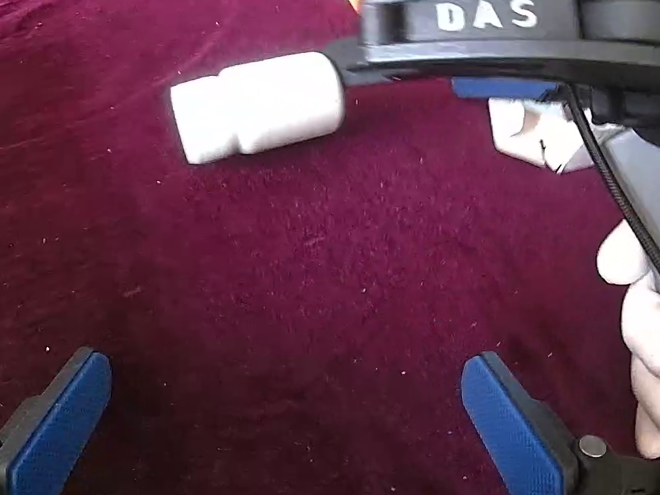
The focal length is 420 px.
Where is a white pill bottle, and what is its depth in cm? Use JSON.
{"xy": [258, 108], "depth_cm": 13.7}
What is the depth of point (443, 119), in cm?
18.1
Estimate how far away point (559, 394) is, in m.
0.114
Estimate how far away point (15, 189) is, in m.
0.138
